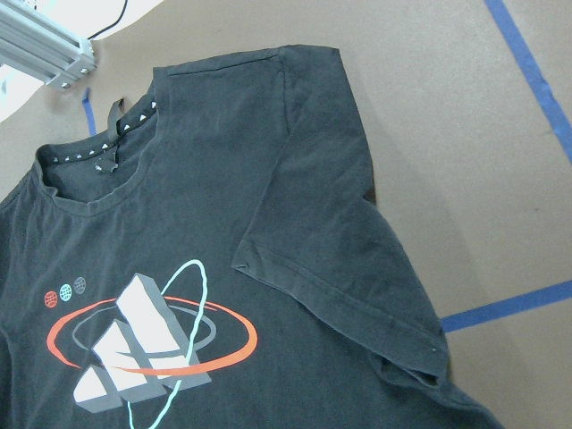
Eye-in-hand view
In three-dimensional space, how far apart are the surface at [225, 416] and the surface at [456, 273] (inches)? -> 8.4 inches
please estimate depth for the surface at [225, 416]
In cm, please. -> 33.5 centimetres
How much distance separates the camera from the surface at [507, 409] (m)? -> 0.255 metres
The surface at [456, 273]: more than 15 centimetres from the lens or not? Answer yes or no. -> Yes
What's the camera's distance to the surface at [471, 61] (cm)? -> 29.9 centimetres
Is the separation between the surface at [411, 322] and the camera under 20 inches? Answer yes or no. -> Yes
